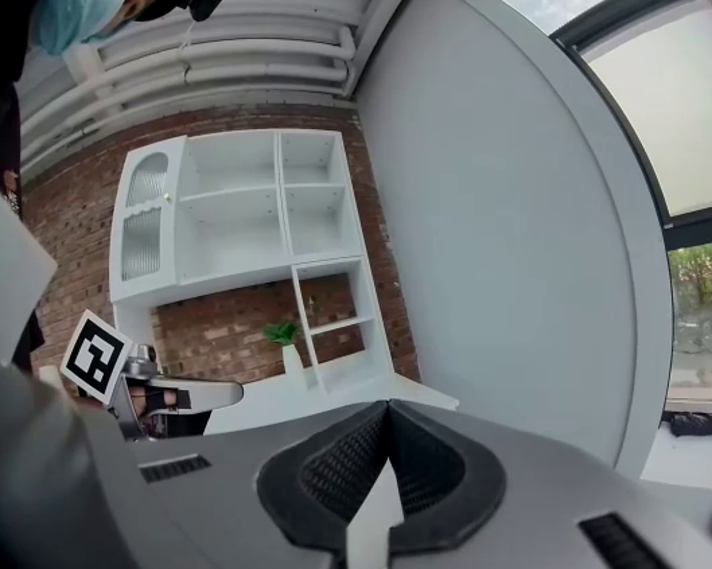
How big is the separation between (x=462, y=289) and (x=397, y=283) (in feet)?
1.620

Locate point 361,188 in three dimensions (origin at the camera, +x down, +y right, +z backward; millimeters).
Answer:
(-621, 24, -1272)

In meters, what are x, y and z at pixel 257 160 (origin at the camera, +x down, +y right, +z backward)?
(-0.660, -0.538, -0.982)

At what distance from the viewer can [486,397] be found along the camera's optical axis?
689 mm

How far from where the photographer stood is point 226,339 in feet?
2.995

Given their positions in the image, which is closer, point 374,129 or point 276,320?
point 276,320

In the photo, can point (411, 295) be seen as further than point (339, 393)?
Yes

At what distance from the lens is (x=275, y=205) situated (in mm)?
910

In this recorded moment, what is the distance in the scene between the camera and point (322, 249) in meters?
1.059

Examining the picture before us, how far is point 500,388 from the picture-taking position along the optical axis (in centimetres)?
62.5

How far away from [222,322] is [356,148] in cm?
135.9

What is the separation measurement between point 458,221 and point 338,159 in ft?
2.126

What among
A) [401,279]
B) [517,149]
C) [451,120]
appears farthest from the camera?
[401,279]

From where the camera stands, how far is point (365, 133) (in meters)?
1.332

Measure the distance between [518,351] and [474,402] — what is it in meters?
0.387

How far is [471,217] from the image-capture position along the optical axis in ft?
2.209

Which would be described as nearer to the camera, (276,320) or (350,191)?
(350,191)

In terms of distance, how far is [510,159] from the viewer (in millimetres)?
481

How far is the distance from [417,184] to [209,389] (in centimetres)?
106.5

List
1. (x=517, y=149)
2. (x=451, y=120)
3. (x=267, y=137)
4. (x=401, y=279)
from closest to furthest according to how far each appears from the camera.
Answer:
(x=517, y=149), (x=451, y=120), (x=267, y=137), (x=401, y=279)

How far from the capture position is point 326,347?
104.0 cm

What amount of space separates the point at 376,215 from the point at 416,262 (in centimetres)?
43.7

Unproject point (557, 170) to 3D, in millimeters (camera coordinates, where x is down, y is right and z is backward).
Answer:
(-331, 531, -356)
